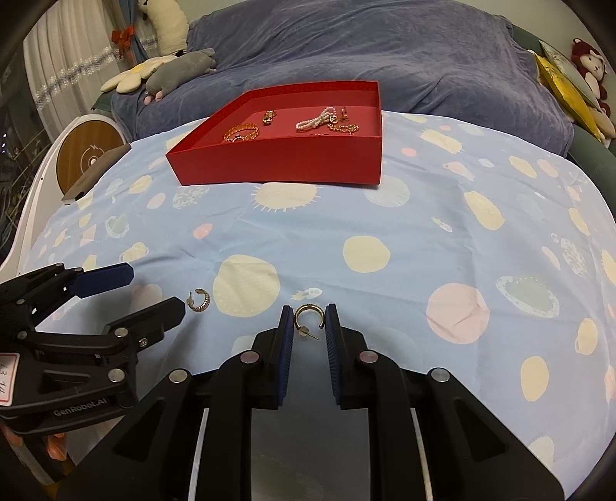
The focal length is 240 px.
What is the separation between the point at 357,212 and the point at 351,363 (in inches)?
5.60

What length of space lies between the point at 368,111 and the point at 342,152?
0.687 ft

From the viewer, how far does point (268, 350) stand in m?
0.083

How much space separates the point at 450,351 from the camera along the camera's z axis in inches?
4.55

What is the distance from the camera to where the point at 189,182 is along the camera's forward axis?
0.838 feet

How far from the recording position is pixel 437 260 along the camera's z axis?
0.512 ft

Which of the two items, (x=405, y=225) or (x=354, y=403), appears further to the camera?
(x=405, y=225)

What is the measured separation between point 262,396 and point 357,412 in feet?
0.235

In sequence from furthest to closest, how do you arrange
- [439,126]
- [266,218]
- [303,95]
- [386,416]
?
[303,95], [439,126], [266,218], [386,416]

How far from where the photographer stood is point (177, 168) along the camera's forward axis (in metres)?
0.240

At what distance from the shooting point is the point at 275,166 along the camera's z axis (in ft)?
0.710

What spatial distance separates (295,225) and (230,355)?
0.368ft

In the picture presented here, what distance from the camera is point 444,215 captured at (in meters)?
0.182

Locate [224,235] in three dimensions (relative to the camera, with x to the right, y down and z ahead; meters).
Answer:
(-0.072, -0.012, 0.193)

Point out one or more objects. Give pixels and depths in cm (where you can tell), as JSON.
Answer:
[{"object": "round wooden disc", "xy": [87, 153]}, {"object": "red tray", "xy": [277, 165], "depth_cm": 21.4}]

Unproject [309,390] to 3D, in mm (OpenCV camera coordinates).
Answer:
(0, 78, 115)

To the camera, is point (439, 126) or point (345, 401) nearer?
point (345, 401)

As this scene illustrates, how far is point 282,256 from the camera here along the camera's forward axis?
176 mm
